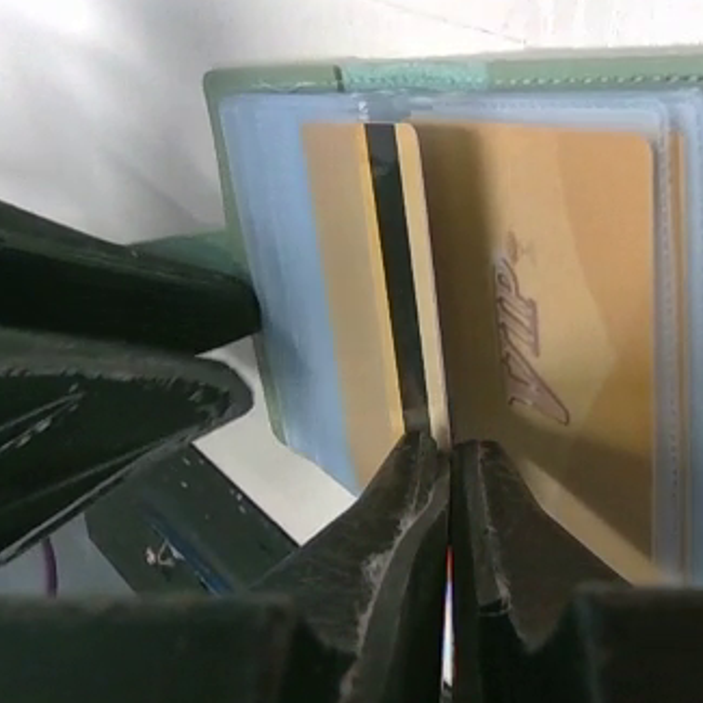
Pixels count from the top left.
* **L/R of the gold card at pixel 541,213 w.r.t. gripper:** right
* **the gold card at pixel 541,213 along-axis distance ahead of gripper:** 2.2 centimetres
